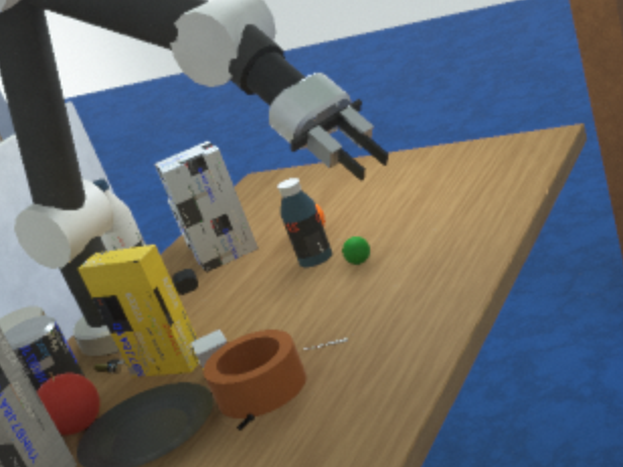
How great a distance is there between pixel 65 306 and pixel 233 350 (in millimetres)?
870

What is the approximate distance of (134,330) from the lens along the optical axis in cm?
122.0

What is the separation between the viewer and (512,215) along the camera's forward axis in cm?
132.6

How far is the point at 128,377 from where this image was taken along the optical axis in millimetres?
1268

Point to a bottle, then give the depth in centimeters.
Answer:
(304, 225), 136.7 centimeters

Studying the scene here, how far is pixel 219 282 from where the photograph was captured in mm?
1453

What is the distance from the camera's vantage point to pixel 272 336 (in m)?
1.128

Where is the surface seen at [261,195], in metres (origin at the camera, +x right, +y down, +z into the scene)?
(-0.087, -0.066, 1.744)

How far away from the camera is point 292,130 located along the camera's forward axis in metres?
1.082

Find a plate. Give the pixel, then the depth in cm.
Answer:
(144, 427), 112.7 cm

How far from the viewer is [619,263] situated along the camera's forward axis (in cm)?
250.6

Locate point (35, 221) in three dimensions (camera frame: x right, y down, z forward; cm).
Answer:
(-35.2, -1.4, 128.3)

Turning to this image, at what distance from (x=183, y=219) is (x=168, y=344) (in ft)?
0.990

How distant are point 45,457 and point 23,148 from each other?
397mm

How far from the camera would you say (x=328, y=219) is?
1535mm
